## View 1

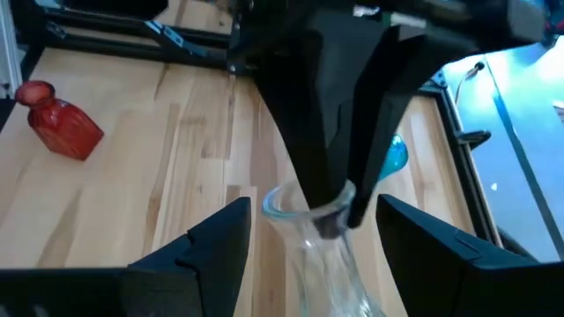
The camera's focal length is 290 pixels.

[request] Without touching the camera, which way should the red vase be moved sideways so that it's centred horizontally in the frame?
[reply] Right.
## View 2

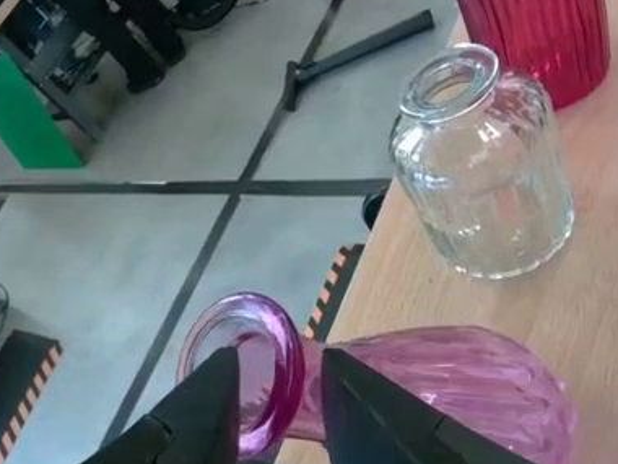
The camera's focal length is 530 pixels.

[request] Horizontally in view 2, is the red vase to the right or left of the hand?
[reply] Right.
